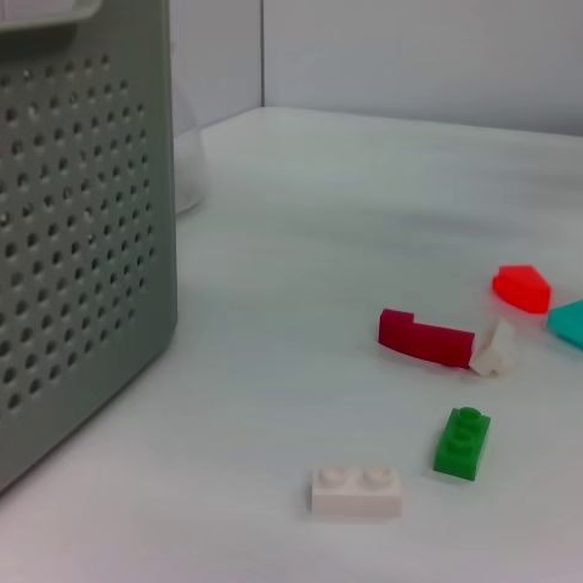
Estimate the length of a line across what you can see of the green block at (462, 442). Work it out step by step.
True size: about 1.5 cm
Edge pixels: (442, 437), (482, 447)
Size in pixels = sqrt((482 - 442)^2 + (447 - 437)^2) = 41 px
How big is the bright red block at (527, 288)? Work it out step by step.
True size: about 3.3 cm
Edge pixels: (498, 274), (549, 299)
Size in pixels = sqrt((549 - 498)^2 + (299 - 274)^2) = 57 px
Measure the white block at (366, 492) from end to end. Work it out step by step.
True size: about 3.1 cm
Edge pixels: (313, 491), (401, 493)
Size in pixels = sqrt((401 - 313)^2 + (493 - 491)^2) = 88 px
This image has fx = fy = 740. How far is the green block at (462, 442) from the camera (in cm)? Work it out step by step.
Distance from the camera = focal length * true size / size in pixels = 740 * 1.5 / 41 = 27.1 cm
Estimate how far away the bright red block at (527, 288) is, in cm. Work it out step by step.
Distance from the camera = focal length * true size / size in pixels = 740 * 3.3 / 57 = 42.8 cm
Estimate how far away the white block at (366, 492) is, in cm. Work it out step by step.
Distance from the camera = focal length * true size / size in pixels = 740 * 3.1 / 88 = 26.1 cm
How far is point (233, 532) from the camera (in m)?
0.253
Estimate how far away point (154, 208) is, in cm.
31.9
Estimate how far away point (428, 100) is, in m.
0.846
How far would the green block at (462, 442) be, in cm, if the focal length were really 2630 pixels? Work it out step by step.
Distance from the camera = focal length * true size / size in pixels = 2630 * 1.5 / 41 = 96.2 cm
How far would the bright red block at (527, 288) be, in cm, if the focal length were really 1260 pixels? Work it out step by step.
Distance from the camera = focal length * true size / size in pixels = 1260 * 3.3 / 57 = 72.9 cm
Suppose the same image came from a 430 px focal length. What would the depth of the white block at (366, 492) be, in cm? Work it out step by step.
Distance from the camera = focal length * true size / size in pixels = 430 * 3.1 / 88 = 15.1 cm
